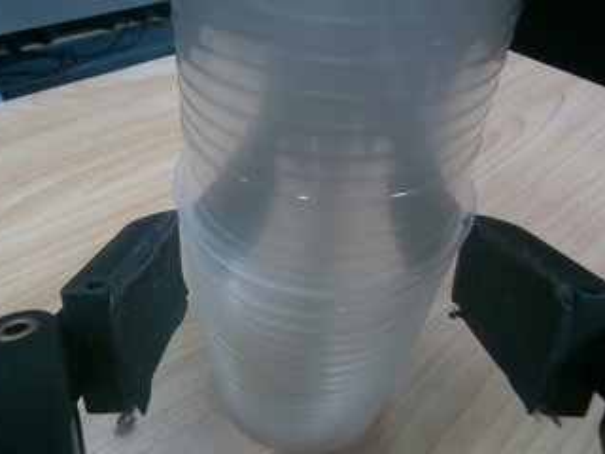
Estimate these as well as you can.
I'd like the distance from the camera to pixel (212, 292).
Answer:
That's 92 mm.
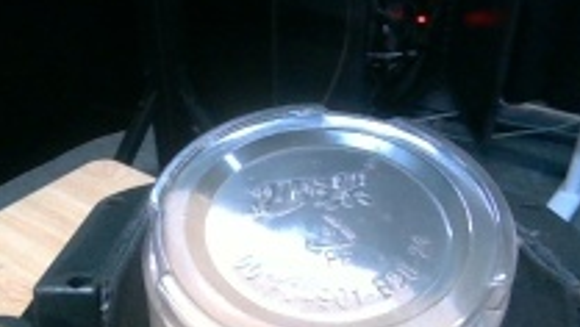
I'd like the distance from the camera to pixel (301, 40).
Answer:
That's 1589 mm.
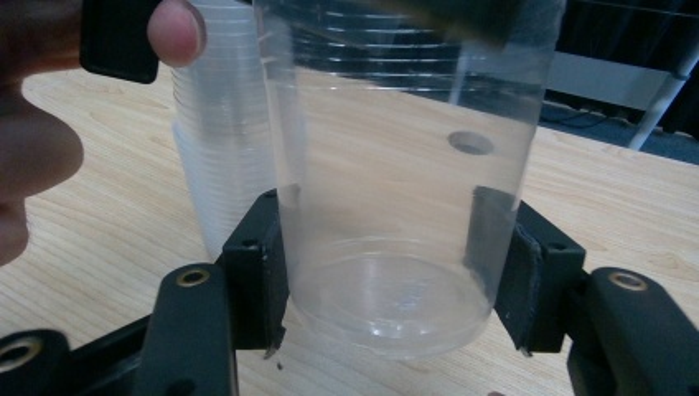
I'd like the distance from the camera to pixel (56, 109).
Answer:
That's 377 mm.
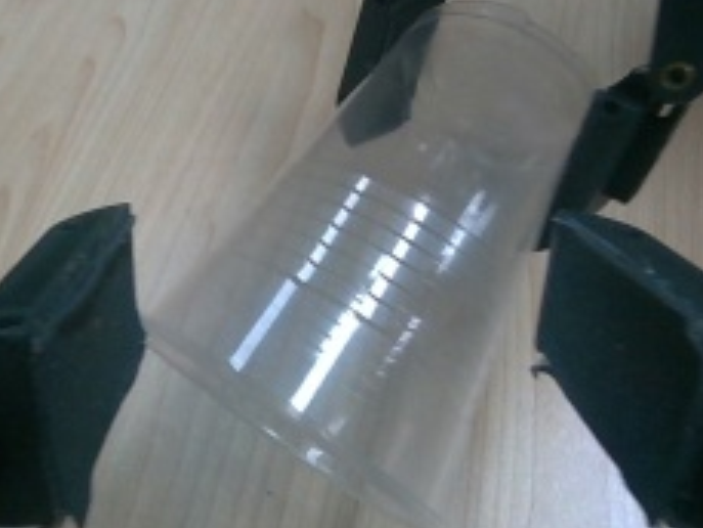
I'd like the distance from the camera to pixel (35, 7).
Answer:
That's 336 mm.
